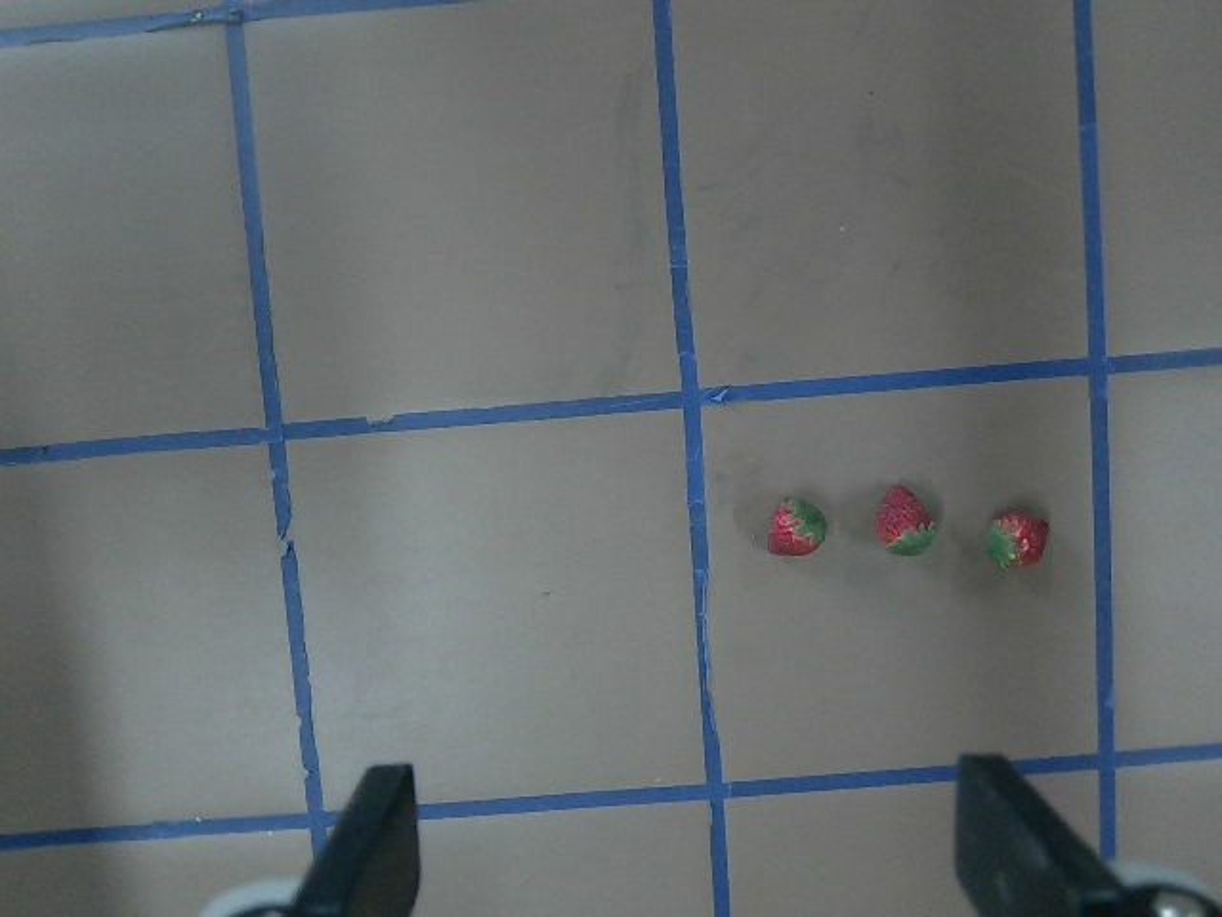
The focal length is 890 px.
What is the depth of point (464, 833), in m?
0.541
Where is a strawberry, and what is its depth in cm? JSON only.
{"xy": [905, 526], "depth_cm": 49.2}
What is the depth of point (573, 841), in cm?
54.1
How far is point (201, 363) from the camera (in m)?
0.516
